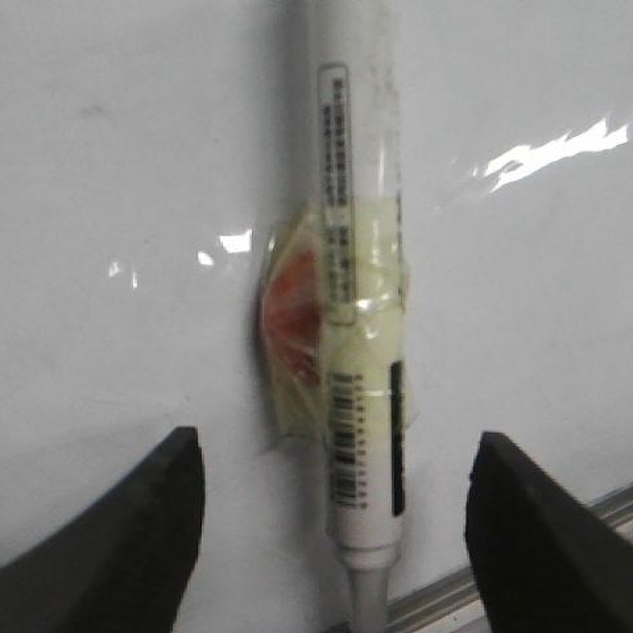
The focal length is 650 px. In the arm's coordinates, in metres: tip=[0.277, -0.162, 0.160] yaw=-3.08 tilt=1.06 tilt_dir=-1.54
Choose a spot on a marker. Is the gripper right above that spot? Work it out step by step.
Marker: at (363, 306)
Where the gripper would land: (339, 475)
Offset right in the image ≈ 0.002 m
Offset up in the image ≈ 0.022 m
Image right, in the arm's axes = (cos(yaw), sin(yaw)) = (cos(-3.08), sin(-3.08)) = (-0.998, -0.062)
Image up, in the arm's axes = (-sin(yaw), cos(yaw)) = (0.062, -0.998)
Move = offset right × image right + offset up × image up = 0.002 × (-0.998, -0.062) + 0.022 × (0.062, -0.998) = (-0.001, -0.022) m
Target = tip + move = (0.277, -0.162) + (-0.001, -0.022) = (0.276, -0.184) m
Distance to move = √((-0.001)² + (-0.022)²) = 0.022 m
Lined up (within 0.02 m)? 0.022 ≥ 0.02, so no
